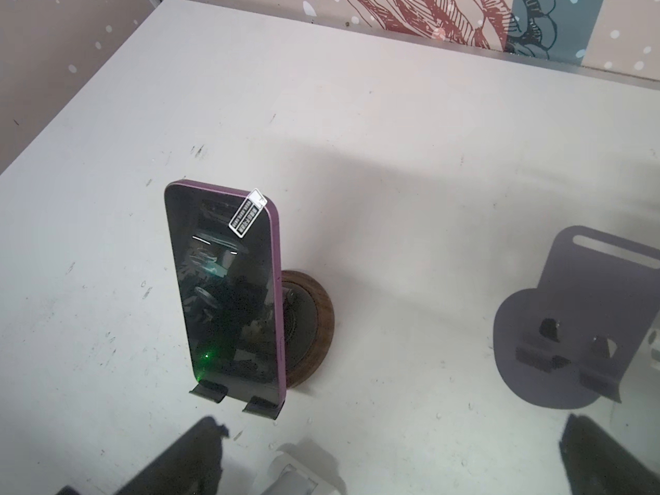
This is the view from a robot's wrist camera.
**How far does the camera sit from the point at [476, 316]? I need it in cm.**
26.7

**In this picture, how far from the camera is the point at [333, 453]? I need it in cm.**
26.5

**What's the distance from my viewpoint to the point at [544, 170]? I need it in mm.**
295

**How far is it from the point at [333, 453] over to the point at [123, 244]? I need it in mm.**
290

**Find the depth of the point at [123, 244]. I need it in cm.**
40.3

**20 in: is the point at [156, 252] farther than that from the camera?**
no

